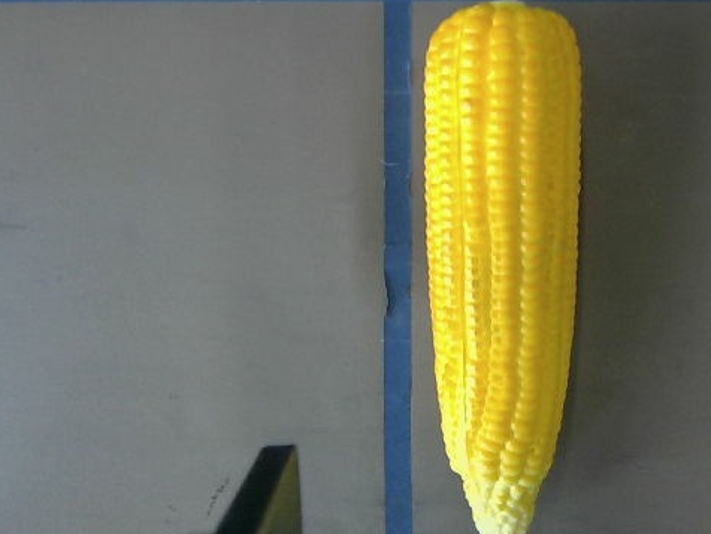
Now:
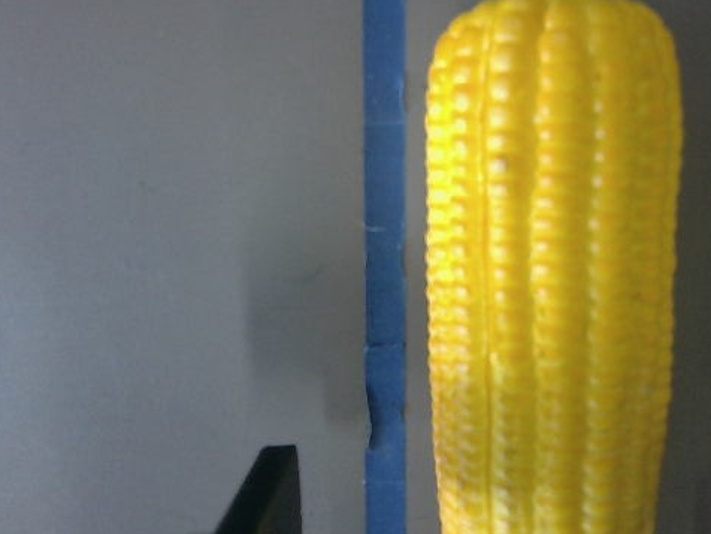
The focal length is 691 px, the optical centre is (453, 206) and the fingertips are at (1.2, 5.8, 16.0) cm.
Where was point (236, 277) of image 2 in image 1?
[298, 198]
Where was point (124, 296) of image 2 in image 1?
[222, 211]
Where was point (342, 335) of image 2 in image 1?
[368, 237]
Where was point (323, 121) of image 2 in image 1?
[357, 92]
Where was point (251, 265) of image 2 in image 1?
[308, 189]
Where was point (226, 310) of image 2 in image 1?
[290, 220]
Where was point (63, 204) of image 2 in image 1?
[183, 149]
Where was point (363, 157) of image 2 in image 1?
[383, 116]
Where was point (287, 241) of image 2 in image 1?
[332, 173]
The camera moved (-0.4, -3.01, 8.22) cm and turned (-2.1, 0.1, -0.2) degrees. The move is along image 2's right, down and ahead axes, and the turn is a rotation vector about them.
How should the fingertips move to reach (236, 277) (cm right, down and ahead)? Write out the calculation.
In image 1: (298, 198)
Lens distortion: small
Without the rotation = (298, 198) rotated by (2.1, -0.1, 0.2) degrees = (297, 172)
Parallax in y = 172 - 277 = -105 px
Pixels from centre = 172 - 206 = -34 px
Depth = (focal length * move down - pixels from centre * move ahead) / parallax = (691 * (-3.01) - (-34) * 8.22) / (-105) = (-2079.91 - (-279.48)) / (-105) = -1800.43 / (-105) = 17.1 cm
Right of the camera = (x - centre x) * depth / focal length = (236 - 453) * 17.1 / 691 = -5.4 cm
Down from the camera = (y - centre y) * depth / focal length = (277 - 206) * 17.1 / 691 = 1.8 cm
Offset = (right, down, depth) - fingertips = (-5.4, 1.8, 17.1) - (1.2, 5.8, 16.0) = (-6.6, -4.0, 1.1) cm
Is that point where the fingertips would close? no
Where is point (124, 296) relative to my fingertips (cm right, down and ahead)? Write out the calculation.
In image 1: (222, 211)
Lens distortion: small
Without the rotation = (222, 211) rotated by (2.1, -0.1, 0.2) degrees = (221, 185)
Parallax in y = 185 - 296 = -111 px
Pixels from centre = 185 - 206 = -21 px
Depth = (focal length * move down - pixels from centre * move ahead) / parallax = (691 * (-3.01) - (-21) * 8.22) / (-111) = (-2079.91 - (-172.62)) / (-111) = -1907.29 / (-111) = 17.2 cm
Right of the camera = (x - centre x) * depth / focal length = (124 - 453) * 17.2 / 691 = -8.2 cm
Down from the camera = (y - centre y) * depth / focal length = (296 - 206) * 17.2 / 691 = 2.2 cm
Offset = (right, down, depth) - fingertips = (-8.2, 2.2, 17.2) - (1.2, 5.8, 16.0) = (-9.4, -3.6, 1.2) cm
Is that point where the fingertips would close? no
